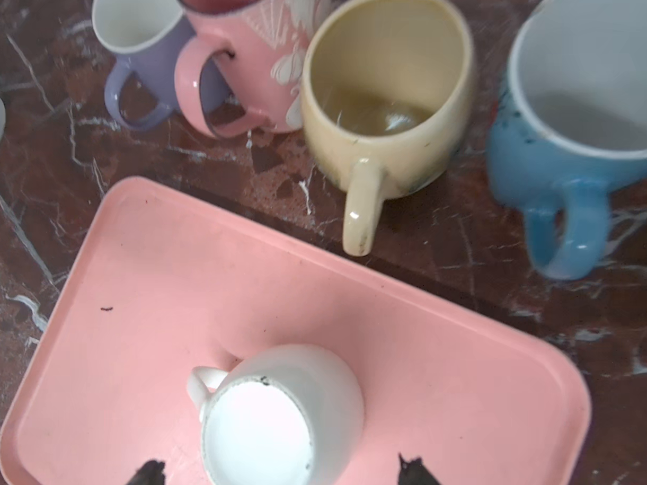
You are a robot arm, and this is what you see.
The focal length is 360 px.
Side of the pink tray at [189, 287] the gripper is on (as seen in the image): right
The side of the image the purple mug at [140, 24] must move toward to reach the white mug at [281, 410] is the right.
Compared with the white mug at [281, 410], the pink tray at [189, 287] is, in distance from the camera, farther.
